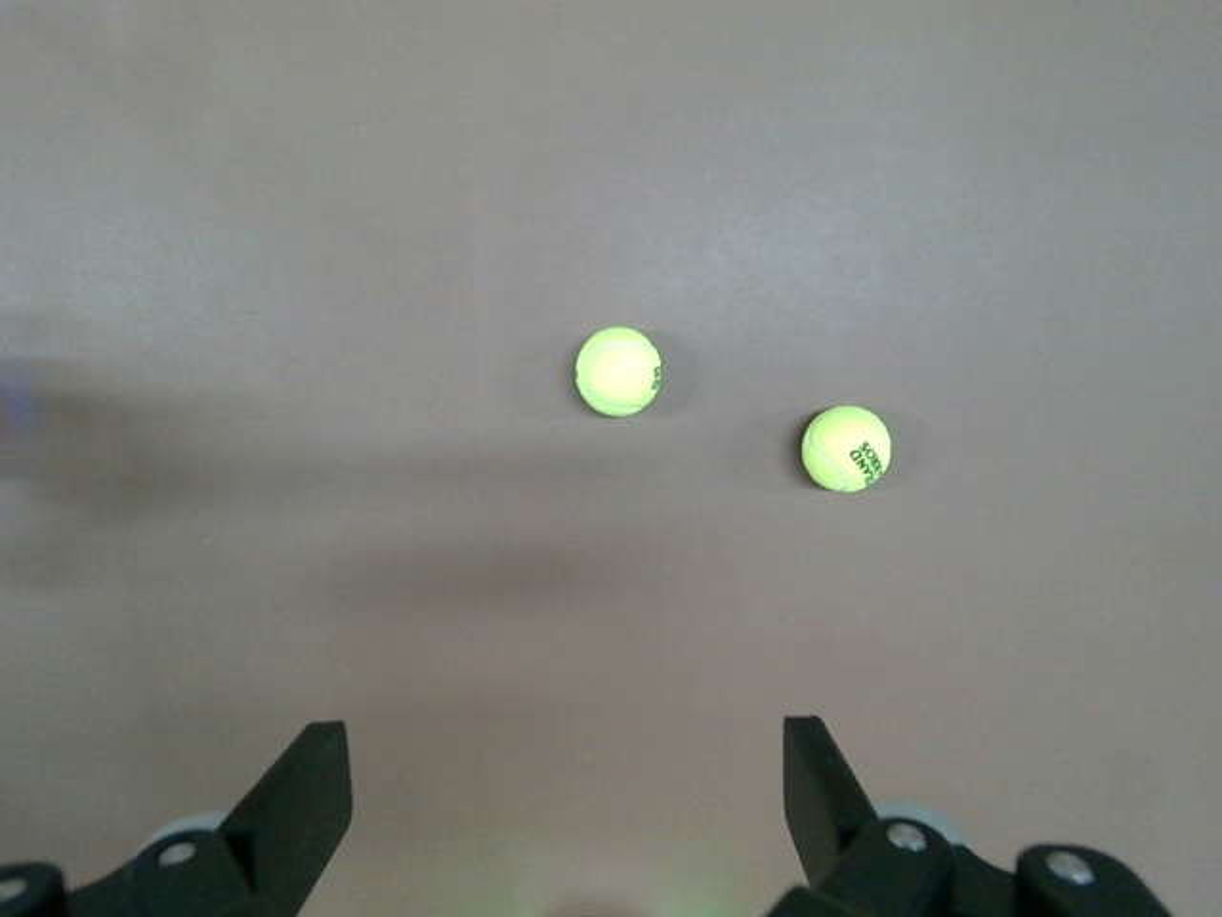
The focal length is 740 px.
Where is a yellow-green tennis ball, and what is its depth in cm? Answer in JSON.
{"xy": [617, 362], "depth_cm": 55.7}
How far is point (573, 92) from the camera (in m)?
0.580
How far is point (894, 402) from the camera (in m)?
0.609
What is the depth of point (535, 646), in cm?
65.6
